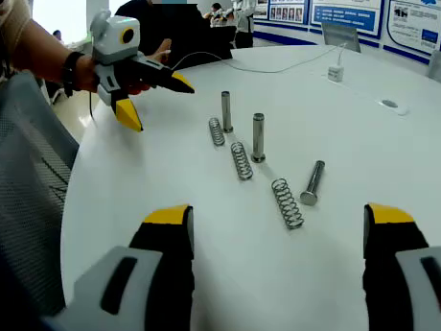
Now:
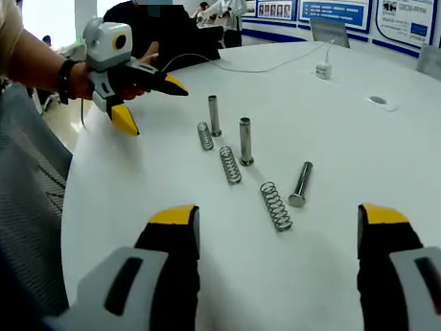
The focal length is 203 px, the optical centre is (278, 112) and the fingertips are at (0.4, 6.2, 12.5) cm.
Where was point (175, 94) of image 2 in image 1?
[182, 91]
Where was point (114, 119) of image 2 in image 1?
[118, 114]
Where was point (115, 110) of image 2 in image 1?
[120, 105]
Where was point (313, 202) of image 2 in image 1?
[325, 201]
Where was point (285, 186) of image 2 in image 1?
[296, 184]
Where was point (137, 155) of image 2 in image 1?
[140, 151]
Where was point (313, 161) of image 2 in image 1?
[325, 160]
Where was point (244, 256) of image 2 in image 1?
[252, 254]
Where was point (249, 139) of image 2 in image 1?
[262, 135]
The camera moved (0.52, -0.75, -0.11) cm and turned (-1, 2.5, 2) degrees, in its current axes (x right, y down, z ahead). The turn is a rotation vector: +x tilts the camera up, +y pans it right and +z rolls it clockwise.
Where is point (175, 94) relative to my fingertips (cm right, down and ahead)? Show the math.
Same point in image 1: (182, 91)
Lens distortion: too large to triangulate
Depth ≈ 30.5 cm
Right of the camera ≈ -17.1 cm
Down from the camera ≈ -3.0 cm
From the fingertips = (right, down, depth) - fingertips = (-17.1, -3.0, 30.5) - (0.4, 6.2, 12.5) = (-17.5, -9.2, 18.0) cm
Between the fingers? no
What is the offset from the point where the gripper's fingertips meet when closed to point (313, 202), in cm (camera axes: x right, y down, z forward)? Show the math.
Same point in image 1: (325, 201)
Lens distortion: too large to triangulate
Depth ≈ 18.7 cm
Right of the camera ≈ 3.5 cm
Down from the camera ≈ 9.0 cm
From the fingertips = (right, down, depth) - fingertips = (3.5, 9.0, 18.7) - (0.4, 6.2, 12.5) = (3.1, 2.8, 6.2) cm
Between the fingers? no
